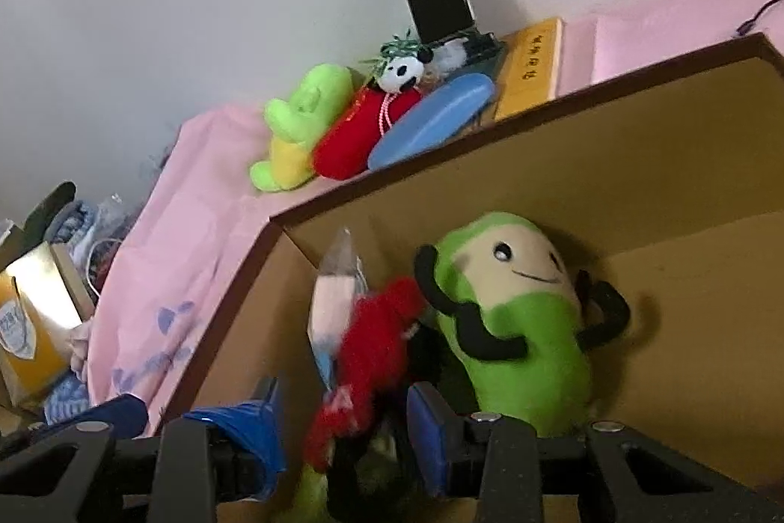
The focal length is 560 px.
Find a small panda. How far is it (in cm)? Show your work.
Pixel: (402, 75)
Edge pixels: (376, 82), (429, 63)
Size in the image = sqrt((429 - 376)^2 + (82 - 63)^2) = 56 px
True size: about 6.5 cm
Depth = focal length * true size / size in the image = 560 * 6.5 / 56 = 65.0 cm
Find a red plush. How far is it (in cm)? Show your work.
Pixel: (372, 355)
Edge pixels: (337, 364), (396, 386)
Size in the image = sqrt((396 - 337)^2 + (386 - 364)^2) = 63 px
True size: about 3.1 cm
Depth = focal length * true size / size in the image = 560 * 3.1 / 63 = 27.6 cm
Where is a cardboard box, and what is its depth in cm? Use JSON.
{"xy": [780, 352], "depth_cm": 20.2}
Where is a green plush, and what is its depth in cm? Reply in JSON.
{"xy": [497, 284], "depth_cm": 26.0}
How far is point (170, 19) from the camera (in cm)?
79.3
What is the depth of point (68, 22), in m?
0.861
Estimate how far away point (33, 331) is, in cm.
77.2
